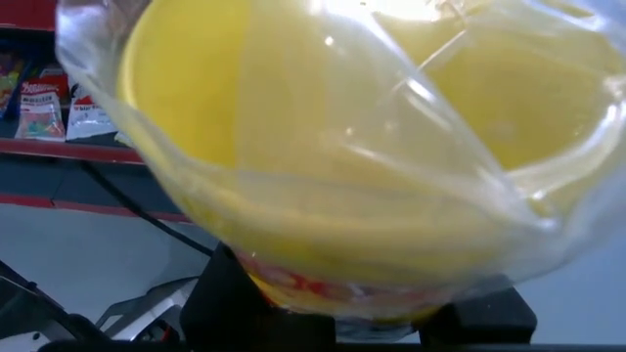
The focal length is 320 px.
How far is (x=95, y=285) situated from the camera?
1140mm

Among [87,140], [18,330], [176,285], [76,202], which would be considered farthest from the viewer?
[76,202]

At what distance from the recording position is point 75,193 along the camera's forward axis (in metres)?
1.184

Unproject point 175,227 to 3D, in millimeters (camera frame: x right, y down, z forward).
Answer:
(-494, 185, 1182)

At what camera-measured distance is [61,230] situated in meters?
1.207

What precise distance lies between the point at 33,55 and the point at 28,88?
4.71 inches

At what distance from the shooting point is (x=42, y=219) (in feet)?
4.011

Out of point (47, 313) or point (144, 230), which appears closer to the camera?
point (47, 313)

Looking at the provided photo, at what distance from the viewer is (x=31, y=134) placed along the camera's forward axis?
79.2cm

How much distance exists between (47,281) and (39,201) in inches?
11.48

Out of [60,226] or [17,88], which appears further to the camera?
[60,226]

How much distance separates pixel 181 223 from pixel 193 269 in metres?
0.169

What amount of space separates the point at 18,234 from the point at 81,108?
791 mm

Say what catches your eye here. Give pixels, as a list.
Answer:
- lid (341, 147)

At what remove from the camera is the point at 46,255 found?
118.2 centimetres

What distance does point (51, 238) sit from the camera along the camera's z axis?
1200 millimetres

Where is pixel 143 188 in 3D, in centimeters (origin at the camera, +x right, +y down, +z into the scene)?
(-60.9, 4.1, 117.5)

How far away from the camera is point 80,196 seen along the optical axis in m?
1.180
